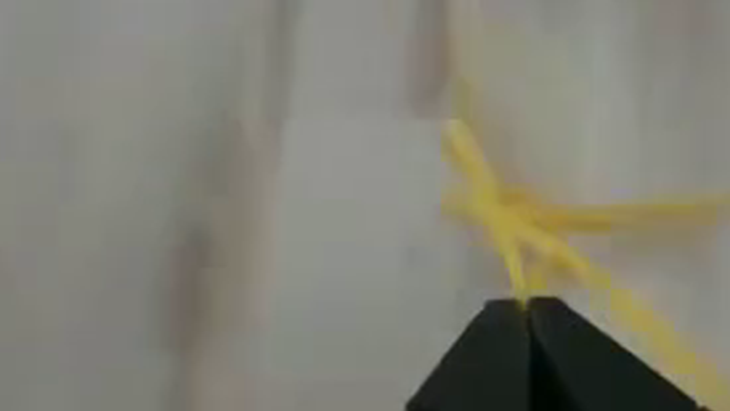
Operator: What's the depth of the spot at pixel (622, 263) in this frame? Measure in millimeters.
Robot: It's about 196 mm away.
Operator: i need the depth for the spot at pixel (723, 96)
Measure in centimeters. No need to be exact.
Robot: 21 cm from the camera.
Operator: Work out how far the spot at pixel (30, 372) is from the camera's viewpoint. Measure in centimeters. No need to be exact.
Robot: About 21 cm.
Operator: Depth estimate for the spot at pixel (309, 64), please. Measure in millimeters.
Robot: About 221 mm.
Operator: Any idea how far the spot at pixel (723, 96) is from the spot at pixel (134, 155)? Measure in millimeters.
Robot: approx 147 mm
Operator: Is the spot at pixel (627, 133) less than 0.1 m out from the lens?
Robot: No.
